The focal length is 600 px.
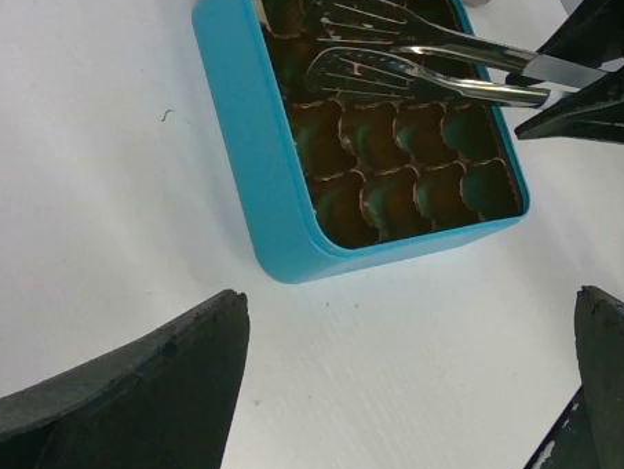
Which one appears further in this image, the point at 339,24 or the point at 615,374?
the point at 339,24

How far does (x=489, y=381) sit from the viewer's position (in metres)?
0.402

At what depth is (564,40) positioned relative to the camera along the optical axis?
33.4 centimetres

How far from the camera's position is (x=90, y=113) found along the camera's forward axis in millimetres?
315

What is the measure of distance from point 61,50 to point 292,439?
0.227m

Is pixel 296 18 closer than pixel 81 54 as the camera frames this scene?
No

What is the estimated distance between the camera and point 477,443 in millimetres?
380

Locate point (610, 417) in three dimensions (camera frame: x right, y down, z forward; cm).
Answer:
(6.0, 3.7, 11.1)

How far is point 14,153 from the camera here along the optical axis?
0.292m

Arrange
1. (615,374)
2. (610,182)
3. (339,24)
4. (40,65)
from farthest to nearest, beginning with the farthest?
1. (610,182)
2. (339,24)
3. (40,65)
4. (615,374)

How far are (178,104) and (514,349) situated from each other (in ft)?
0.930

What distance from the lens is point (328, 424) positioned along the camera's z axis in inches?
13.00

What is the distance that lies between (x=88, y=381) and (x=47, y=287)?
0.662 ft

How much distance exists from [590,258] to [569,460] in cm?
18.5

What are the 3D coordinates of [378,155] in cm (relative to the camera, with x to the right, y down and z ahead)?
(4.1, -4.8, 35.6)

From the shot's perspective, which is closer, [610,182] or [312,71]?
[312,71]

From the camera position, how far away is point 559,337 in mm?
457

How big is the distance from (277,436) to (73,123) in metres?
0.184

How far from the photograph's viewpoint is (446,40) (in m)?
0.329

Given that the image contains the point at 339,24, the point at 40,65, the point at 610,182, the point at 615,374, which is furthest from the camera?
the point at 610,182

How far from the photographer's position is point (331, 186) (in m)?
0.324

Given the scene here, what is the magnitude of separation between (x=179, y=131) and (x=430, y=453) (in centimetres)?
23.8

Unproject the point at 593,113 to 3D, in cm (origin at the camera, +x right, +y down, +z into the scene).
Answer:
(16.6, -7.2, 32.9)
